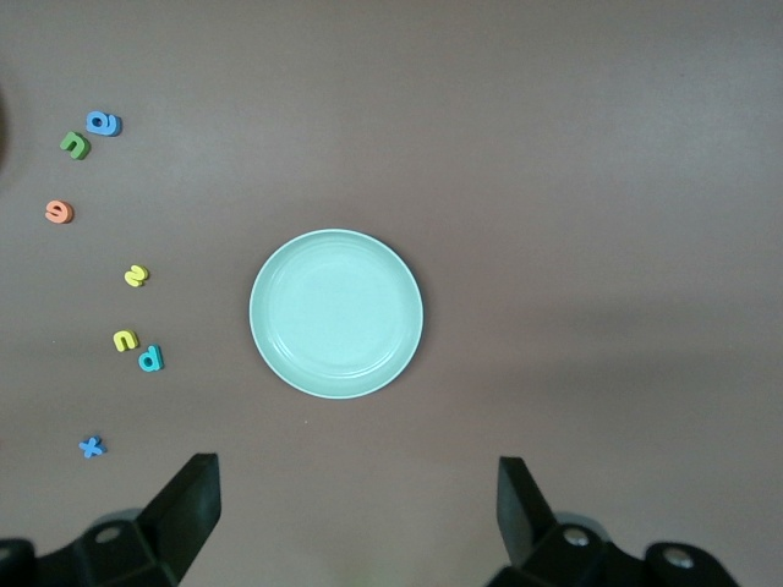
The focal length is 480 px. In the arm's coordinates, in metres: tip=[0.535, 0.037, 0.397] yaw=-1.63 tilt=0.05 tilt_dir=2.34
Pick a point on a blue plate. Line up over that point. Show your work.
Blue plate: pixel (335, 299)
Where the gripper would land: (394, 294)
Gap right in the image ~ -0.068 m
Gap up in the image ~ -0.005 m
Image right, in the arm's axes = (cos(yaw), sin(yaw)) = (cos(-1.63), sin(-1.63)) = (-0.059, -0.998)
Image up, in the arm's axes = (-sin(yaw), cos(yaw)) = (0.998, -0.059)
Move = gap right * image right + gap up * image up = -0.068 * (-0.059, -0.998) + (-0.005) * (0.998, -0.059) = (-0.001, 0.068) m
Target = tip + move = (0.535, 0.037) + (-0.001, 0.068) = (0.534, 0.105) m
Length of the move = sqrt((-0.001)**2 + 0.068**2) = 0.068 m
Lined up to begin with (within 0.02 m)? 0.068 >= 0.02, so no
